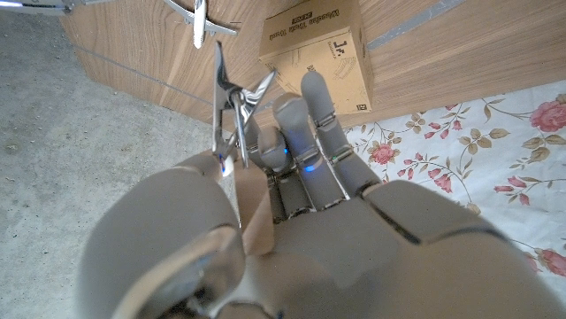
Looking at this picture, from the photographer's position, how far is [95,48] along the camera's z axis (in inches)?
19.38

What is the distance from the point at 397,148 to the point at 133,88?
0.862 m

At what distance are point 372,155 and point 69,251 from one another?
997 millimetres

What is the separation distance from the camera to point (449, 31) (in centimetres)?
28.9

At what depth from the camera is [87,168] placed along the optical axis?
66.4 centimetres

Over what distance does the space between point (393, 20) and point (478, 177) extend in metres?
0.334

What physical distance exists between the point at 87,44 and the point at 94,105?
0.896 ft

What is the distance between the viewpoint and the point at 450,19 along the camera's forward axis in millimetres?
271

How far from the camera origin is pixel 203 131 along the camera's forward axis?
2.941ft

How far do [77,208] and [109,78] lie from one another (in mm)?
406

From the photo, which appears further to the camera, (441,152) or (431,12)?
(441,152)

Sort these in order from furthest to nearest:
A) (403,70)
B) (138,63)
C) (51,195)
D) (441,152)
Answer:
(51,195), (138,63), (441,152), (403,70)

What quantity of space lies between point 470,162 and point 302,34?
422mm

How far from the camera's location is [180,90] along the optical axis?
635 mm

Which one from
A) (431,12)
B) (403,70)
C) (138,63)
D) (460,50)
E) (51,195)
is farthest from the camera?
(51,195)

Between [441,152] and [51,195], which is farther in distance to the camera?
[51,195]

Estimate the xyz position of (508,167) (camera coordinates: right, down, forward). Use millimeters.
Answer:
(425, 5, 365)

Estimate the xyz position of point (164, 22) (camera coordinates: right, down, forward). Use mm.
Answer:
(-215, -245, 370)

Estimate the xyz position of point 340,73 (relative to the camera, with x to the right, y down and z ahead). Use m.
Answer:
(0.097, -0.132, 0.311)

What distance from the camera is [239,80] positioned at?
51.2cm

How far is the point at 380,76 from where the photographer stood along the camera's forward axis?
15.95 inches

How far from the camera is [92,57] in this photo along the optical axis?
53.6 centimetres
